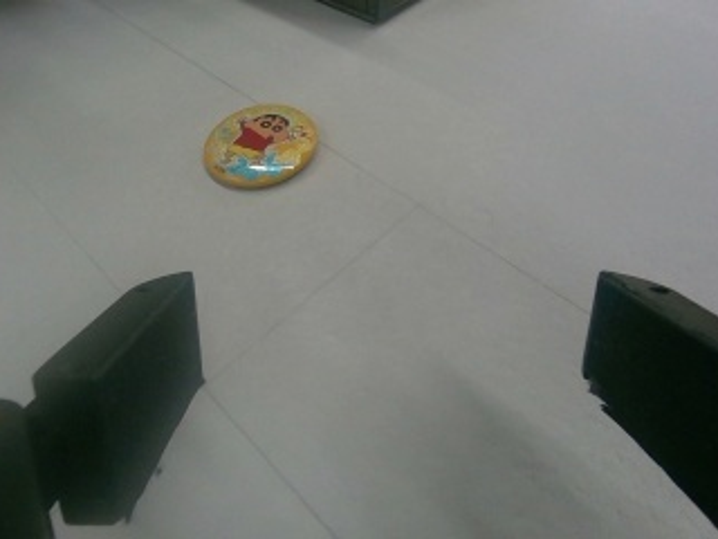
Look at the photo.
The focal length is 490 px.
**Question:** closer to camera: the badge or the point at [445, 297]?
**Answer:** The point at [445, 297] is nearer.

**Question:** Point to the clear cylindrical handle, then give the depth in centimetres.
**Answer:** The camera can't see the clear cylindrical handle from here.

